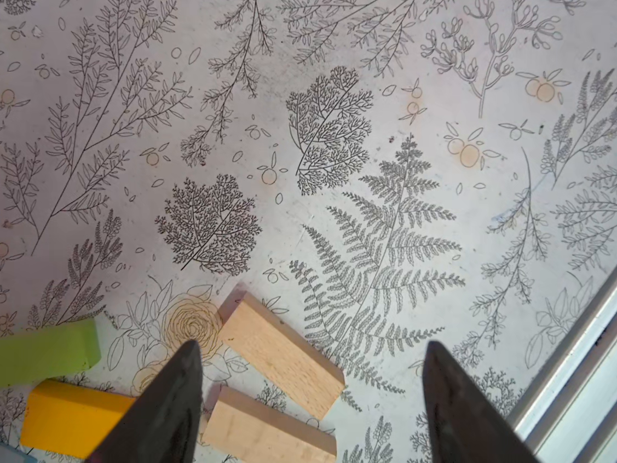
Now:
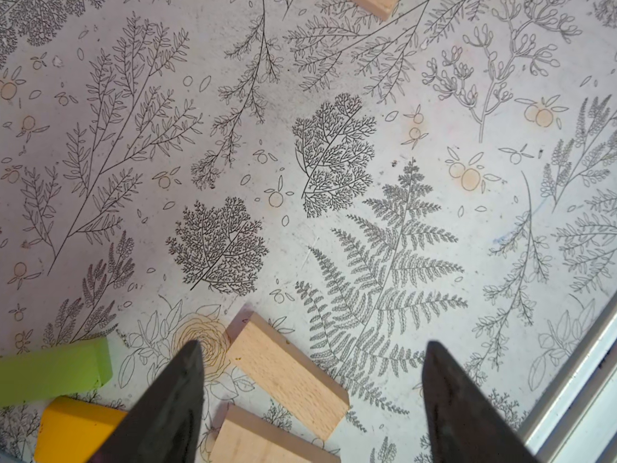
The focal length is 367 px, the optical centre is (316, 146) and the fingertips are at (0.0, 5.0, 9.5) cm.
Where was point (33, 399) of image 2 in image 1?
[18, 383]
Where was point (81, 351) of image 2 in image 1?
[67, 333]
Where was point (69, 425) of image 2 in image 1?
[56, 408]
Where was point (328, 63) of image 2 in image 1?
[324, 34]
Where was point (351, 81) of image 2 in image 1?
[348, 54]
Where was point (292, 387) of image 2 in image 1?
[286, 367]
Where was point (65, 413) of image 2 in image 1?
[52, 397]
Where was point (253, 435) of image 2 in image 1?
[247, 415]
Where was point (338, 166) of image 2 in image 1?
[333, 142]
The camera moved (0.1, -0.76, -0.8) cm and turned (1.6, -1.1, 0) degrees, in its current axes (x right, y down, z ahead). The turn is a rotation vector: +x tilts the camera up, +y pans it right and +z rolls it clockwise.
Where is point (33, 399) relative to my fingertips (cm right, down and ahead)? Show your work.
Same point in image 1: (18, 383)
Lens distortion: small
Corrected for the turn = (18, 383) rotated by (-1.6, 1.1, 0) degrees = (24, 394)
Disparity in x = 24 − 33 = -9 px, too small to triangulate
Depth by eye ≈ 22.2 cm
Right of the camera ≈ -17.1 cm
Down from the camera ≈ 14.3 cm
Offset = (right, down, depth) − fingertips = (-17.1, 14.3, 22.2) − (0.0, 5.0, 9.5) = (-17.1, 9.3, 12.7) cm
Would closing now pinch that exact spot? no
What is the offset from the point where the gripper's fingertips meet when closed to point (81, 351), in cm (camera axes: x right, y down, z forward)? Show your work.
Same point in image 1: (67, 333)
Lens distortion: small
Corrected for the turn = (67, 333) rotated by (-1.6, 1.1, 0) degrees = (74, 344)
Disparity in x = 74 − 81 = -7 px, too small to triangulate
Depth by eye ≈ 22.0 cm
Right of the camera ≈ -14.0 cm
Down from the camera ≈ 11.5 cm
Offset = (right, down, depth) − fingertips = (-14.0, 11.5, 22.0) − (0.0, 5.0, 9.5) = (-14.0, 6.5, 12.5) cm
Would closing now pinch that exact spot? no
